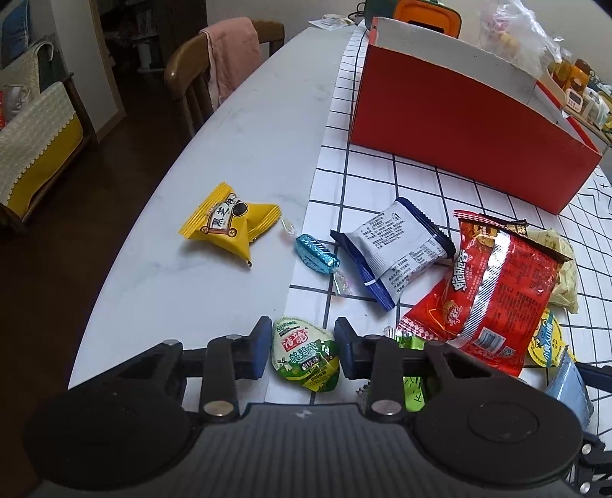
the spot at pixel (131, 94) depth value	1871 millimeters
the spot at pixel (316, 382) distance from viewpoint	134 millimeters
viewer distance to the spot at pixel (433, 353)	84 millimeters
